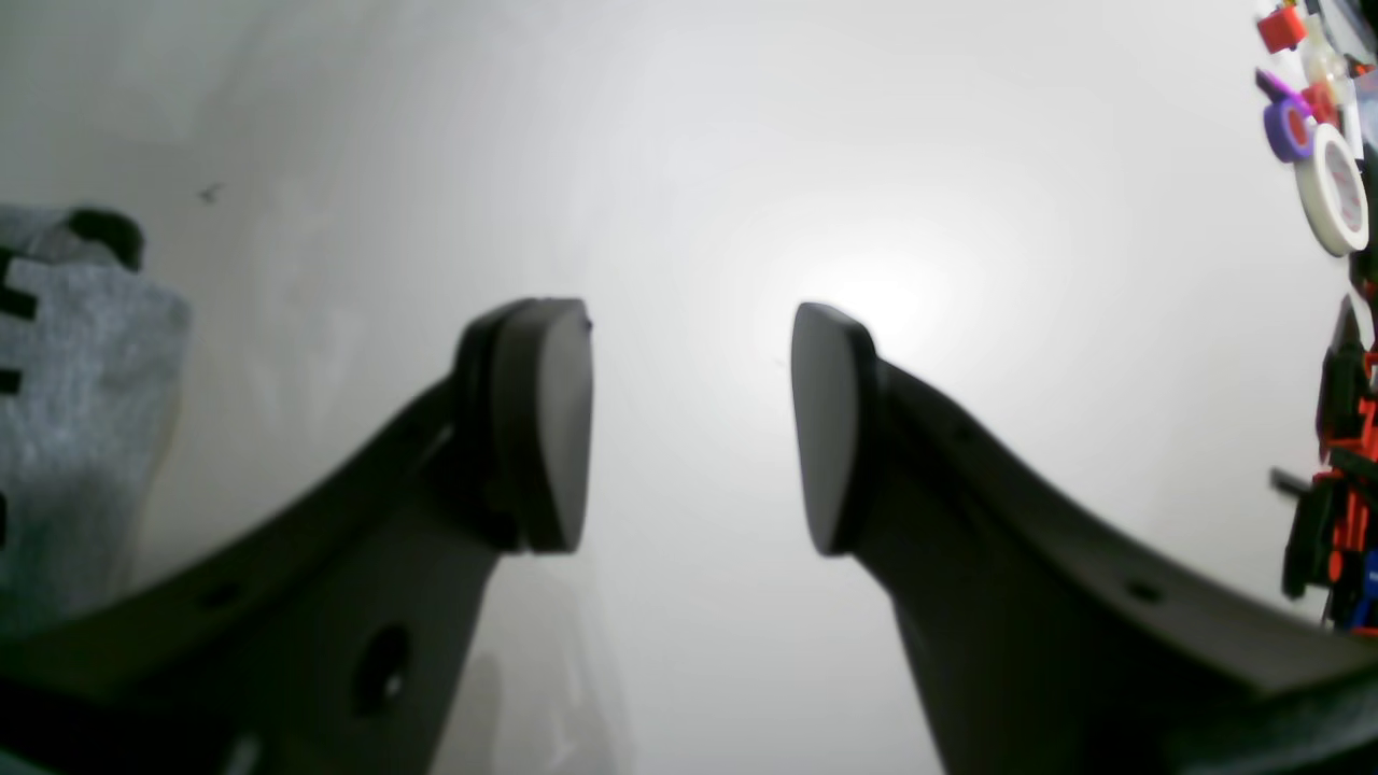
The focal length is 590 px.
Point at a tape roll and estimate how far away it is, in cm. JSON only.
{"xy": [1327, 173], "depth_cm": 48.1}
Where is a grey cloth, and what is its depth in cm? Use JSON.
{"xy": [93, 353], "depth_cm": 17.7}
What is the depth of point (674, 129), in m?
0.270
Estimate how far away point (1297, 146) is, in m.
0.475
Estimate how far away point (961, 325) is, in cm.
33.2
